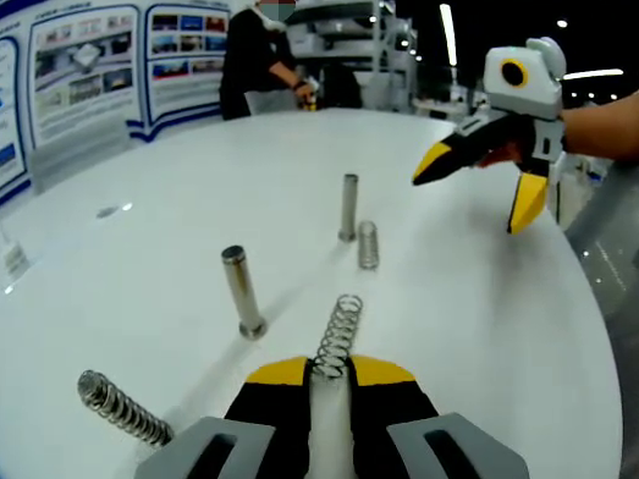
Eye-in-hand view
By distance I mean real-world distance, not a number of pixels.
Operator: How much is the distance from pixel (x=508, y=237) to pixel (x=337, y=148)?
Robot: approximately 39.0 cm
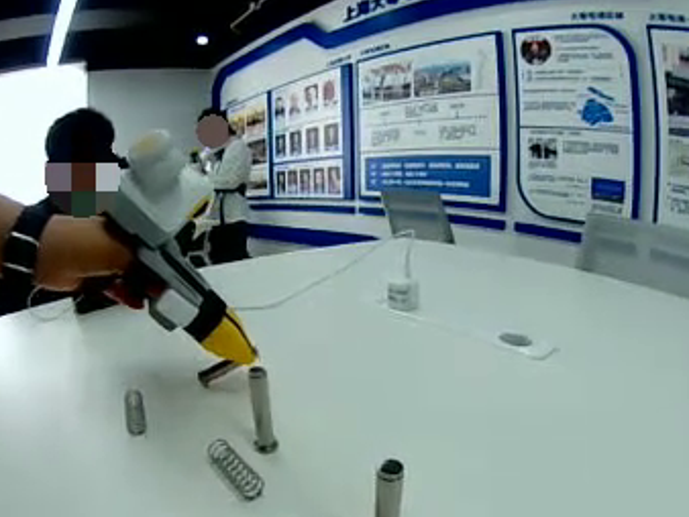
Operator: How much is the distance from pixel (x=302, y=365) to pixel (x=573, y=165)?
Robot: approximately 201.2 cm
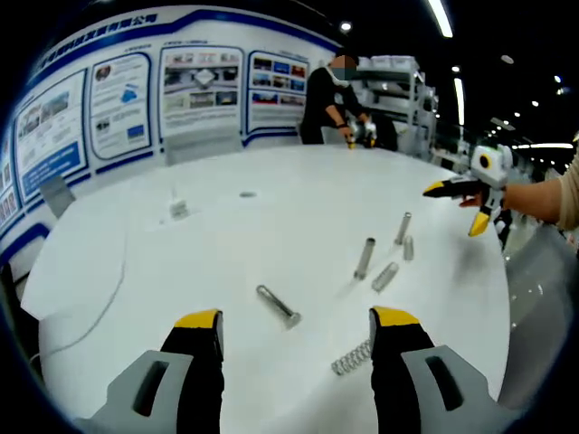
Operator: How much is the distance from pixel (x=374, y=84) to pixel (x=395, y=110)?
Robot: approximately 169.7 cm
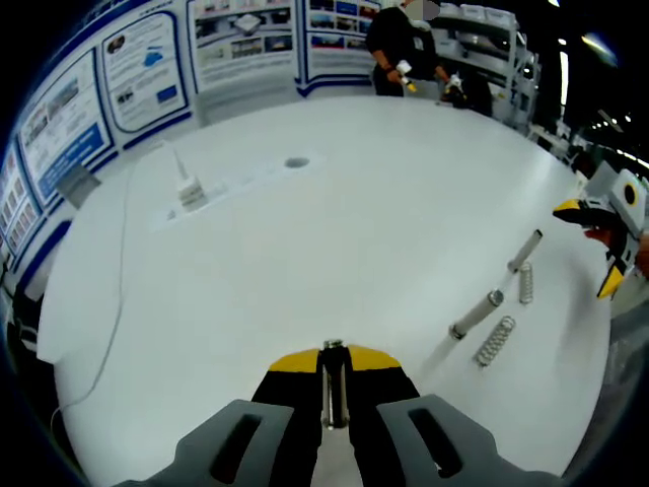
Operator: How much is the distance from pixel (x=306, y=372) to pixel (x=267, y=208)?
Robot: approximately 20.8 cm
